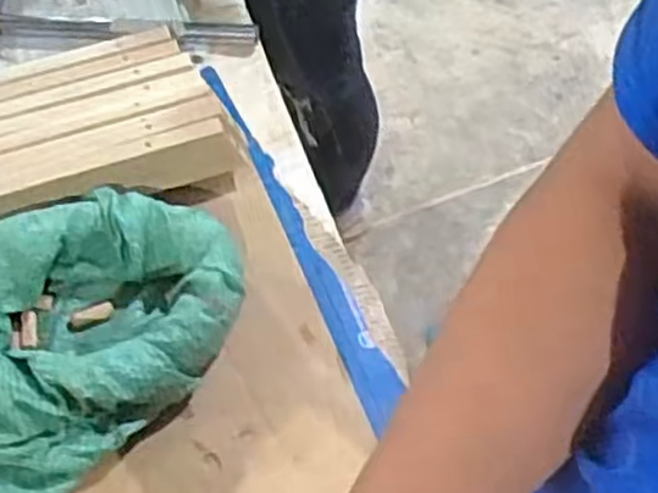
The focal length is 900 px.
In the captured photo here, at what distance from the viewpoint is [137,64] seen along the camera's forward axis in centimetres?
81.9

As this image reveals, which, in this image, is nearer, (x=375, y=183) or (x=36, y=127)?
(x=36, y=127)

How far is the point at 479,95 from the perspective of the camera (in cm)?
189.7

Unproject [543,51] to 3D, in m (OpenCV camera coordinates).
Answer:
(0.463, -0.421, 1.960)

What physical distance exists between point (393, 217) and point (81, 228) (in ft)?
3.494

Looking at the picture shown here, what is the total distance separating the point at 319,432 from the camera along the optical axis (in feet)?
2.266

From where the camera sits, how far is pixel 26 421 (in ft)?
2.047

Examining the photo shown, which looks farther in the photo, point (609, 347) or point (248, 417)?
point (248, 417)

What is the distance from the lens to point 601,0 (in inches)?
81.28

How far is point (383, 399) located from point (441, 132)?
48.28 inches

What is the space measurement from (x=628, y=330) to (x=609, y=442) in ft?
0.144

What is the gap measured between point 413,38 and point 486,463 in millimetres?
1723

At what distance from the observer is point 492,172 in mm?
1828

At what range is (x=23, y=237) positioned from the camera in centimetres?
68.9

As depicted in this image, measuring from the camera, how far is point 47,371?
2.052 ft

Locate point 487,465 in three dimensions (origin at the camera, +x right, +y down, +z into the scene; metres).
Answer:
(0.061, 0.084, 0.350)

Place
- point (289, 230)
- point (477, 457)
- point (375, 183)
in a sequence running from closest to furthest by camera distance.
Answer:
1. point (477, 457)
2. point (289, 230)
3. point (375, 183)

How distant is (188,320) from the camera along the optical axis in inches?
26.06

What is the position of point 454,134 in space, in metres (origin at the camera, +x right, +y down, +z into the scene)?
(0.259, -0.231, 1.869)

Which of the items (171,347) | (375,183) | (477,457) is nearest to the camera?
(477,457)

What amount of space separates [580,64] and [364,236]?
2.099 feet

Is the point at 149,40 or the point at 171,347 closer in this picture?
the point at 171,347

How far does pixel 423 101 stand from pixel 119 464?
53.95 inches
